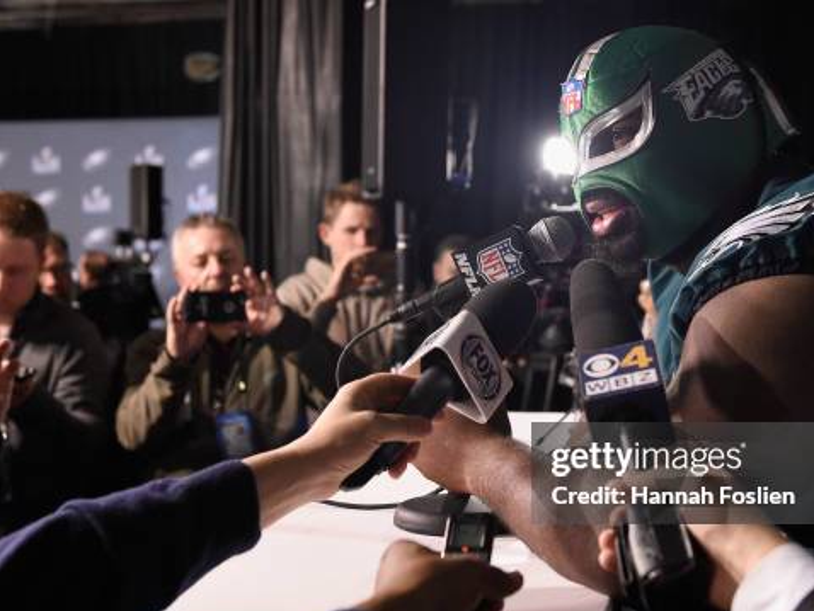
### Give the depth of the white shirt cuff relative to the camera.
Approx. 1.26 m

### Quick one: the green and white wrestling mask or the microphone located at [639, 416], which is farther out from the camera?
The green and white wrestling mask

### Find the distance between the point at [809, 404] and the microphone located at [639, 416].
Approx. 0.21 m

